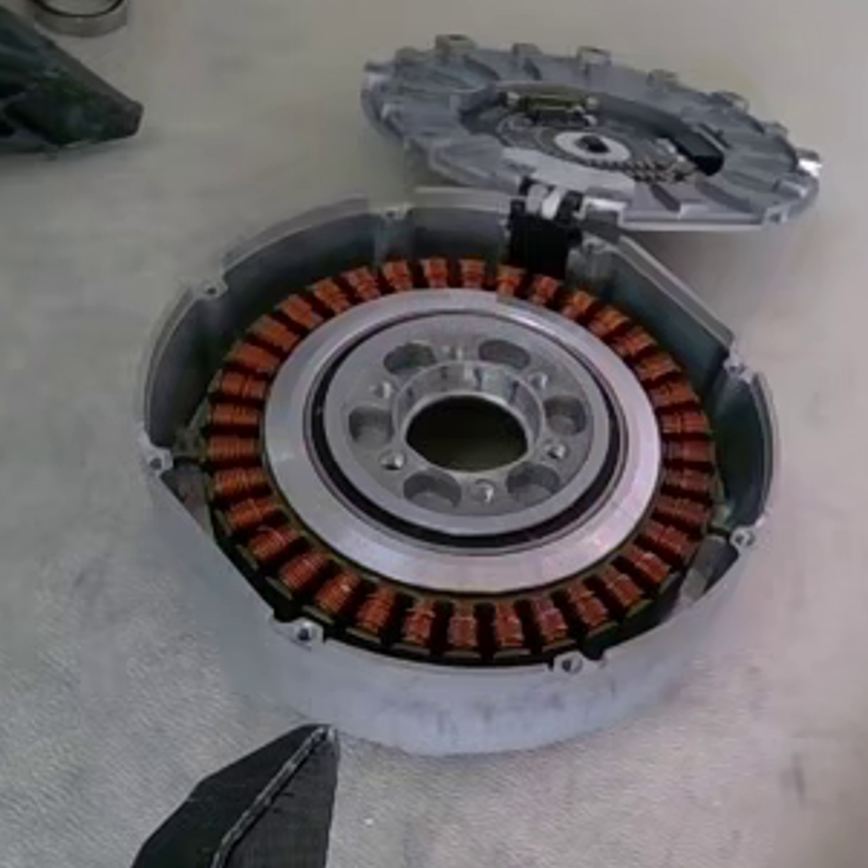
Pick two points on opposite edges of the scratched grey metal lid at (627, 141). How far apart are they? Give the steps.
True size: about 8.8 cm
Endpoints: (368, 75), (818, 191)
Apparent size = sqrt((818 - 368)^2 + (191 - 75)^2) = 465 px
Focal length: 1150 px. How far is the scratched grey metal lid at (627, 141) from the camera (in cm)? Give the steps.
Distance from the camera = focal length * true size / apparent size = 1150 * 8.8 / 465 = 21.8 cm
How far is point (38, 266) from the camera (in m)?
0.200
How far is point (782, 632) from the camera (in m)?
0.184
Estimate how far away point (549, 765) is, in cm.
16.5
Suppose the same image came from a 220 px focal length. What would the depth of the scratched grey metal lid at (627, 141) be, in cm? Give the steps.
Distance from the camera = focal length * true size / apparent size = 220 * 8.8 / 465 = 4.2 cm
